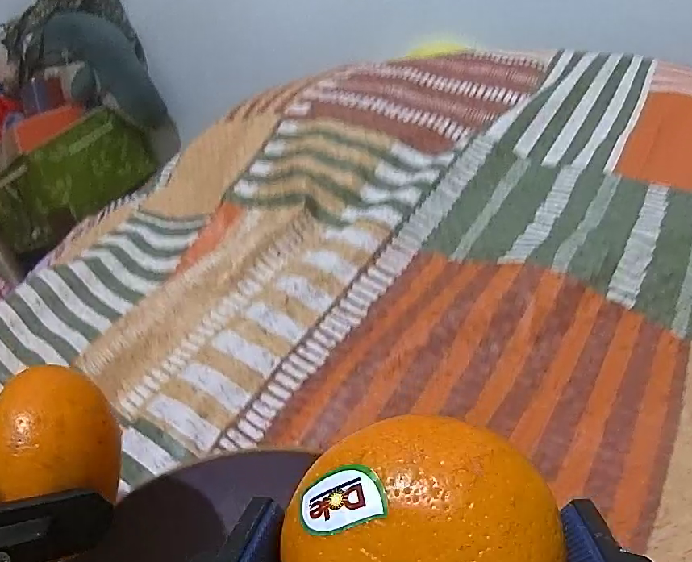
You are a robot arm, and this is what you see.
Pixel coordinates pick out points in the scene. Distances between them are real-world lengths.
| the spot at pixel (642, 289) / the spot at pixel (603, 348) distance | 5.1cm |
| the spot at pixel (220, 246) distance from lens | 38.3cm |
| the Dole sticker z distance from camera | 9.0cm |
